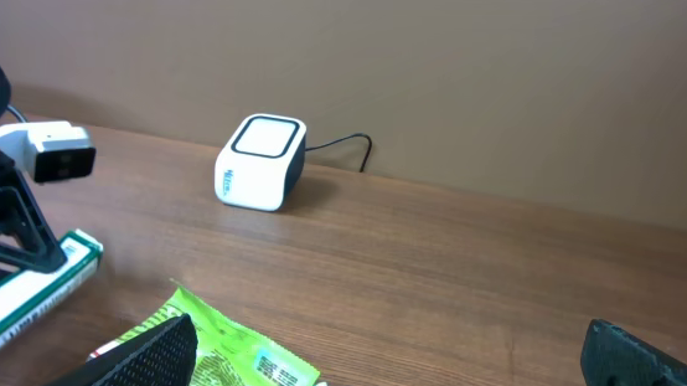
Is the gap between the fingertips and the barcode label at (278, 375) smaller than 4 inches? No
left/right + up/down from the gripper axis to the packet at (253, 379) 3.5 inches left; 5.8 inches down
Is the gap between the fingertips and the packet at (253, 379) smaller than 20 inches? Yes
